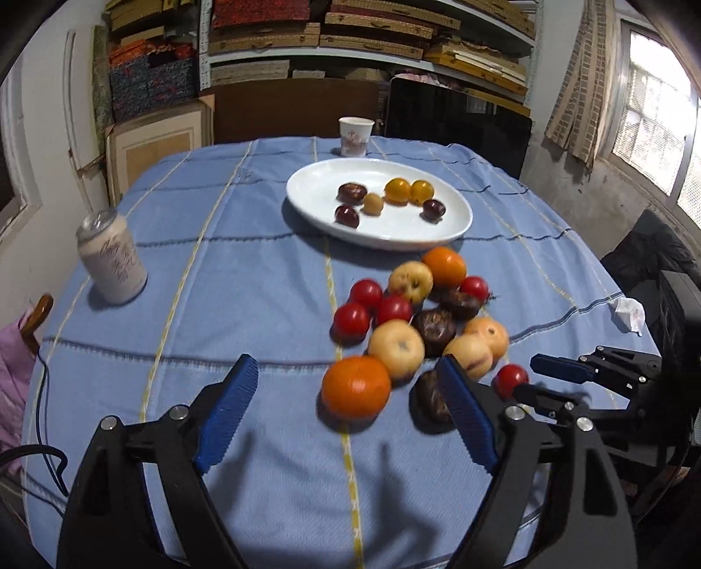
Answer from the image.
* **more remote of the surface at (390, 233) and the surface at (294, 98):** surface at (294, 98)
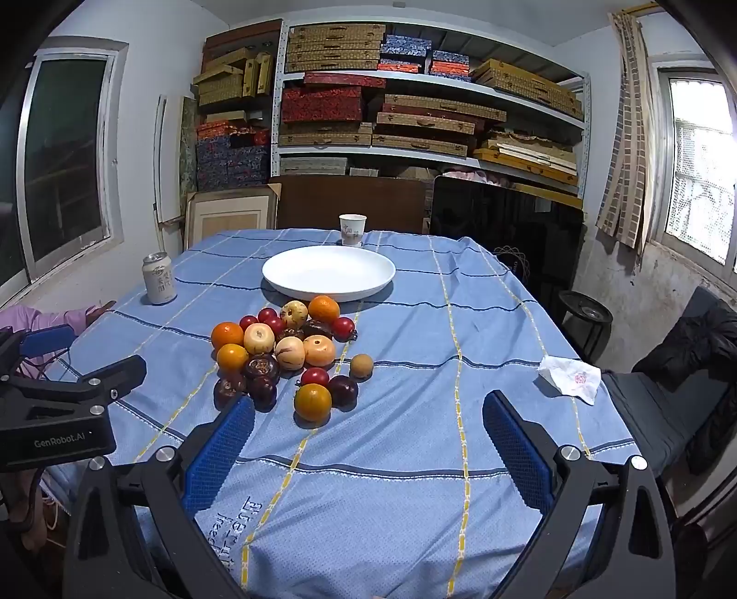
* **more remote of the surface at (328, 114) and the surface at (504, 179):** surface at (504, 179)
